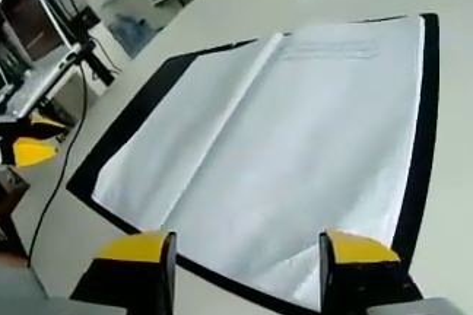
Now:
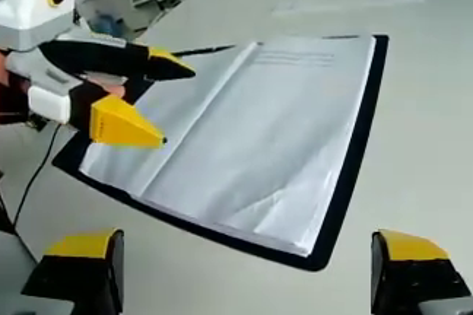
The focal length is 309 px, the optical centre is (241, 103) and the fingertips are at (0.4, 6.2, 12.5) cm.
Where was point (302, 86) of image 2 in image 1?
[343, 81]
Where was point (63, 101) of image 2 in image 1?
out of view
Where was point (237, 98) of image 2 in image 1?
[266, 102]
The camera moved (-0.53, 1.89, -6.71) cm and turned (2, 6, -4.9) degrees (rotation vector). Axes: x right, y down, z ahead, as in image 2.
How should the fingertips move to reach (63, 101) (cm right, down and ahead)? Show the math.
Same point in image 1: out of view, so can't triangulate
Estimated depth ≈ 17.0 cm
Right of the camera ≈ -11.1 cm
Down from the camera ≈ -0.1 cm
From the fingertips = (right, down, depth) - fingertips = (-11.1, -0.1, 17.0) - (0.4, 6.2, 12.5) = (-11.5, -6.3, 4.5) cm
Between the fingers? no
